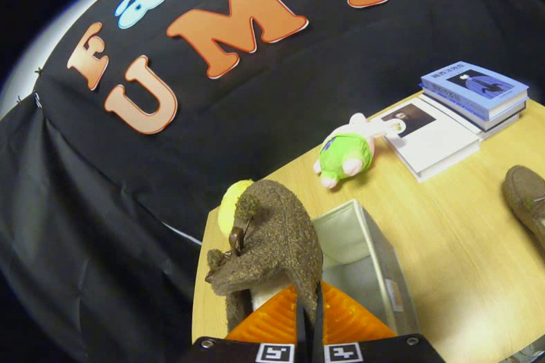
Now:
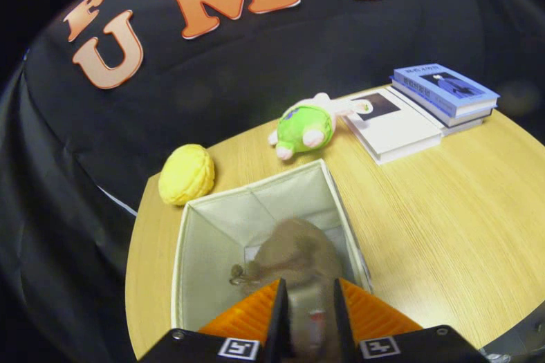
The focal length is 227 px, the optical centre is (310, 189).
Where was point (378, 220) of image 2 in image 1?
[423, 240]
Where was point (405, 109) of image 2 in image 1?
[440, 118]
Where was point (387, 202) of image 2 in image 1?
[431, 220]
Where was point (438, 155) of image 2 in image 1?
[478, 162]
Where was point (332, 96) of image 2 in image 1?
[367, 114]
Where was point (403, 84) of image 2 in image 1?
[433, 90]
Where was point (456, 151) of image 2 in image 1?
[496, 154]
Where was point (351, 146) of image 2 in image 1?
[393, 166]
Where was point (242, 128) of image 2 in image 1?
[290, 156]
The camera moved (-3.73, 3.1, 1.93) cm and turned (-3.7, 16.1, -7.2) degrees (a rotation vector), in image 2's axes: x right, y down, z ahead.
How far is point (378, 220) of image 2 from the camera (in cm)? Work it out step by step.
Same point in image 1: (423, 240)
Lens distortion: too large to triangulate
Estimated depth ≈ 35.5 cm
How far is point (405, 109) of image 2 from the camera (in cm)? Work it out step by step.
Same point in image 1: (440, 118)
Lens distortion: too large to triangulate
Estimated depth ≈ 48.6 cm
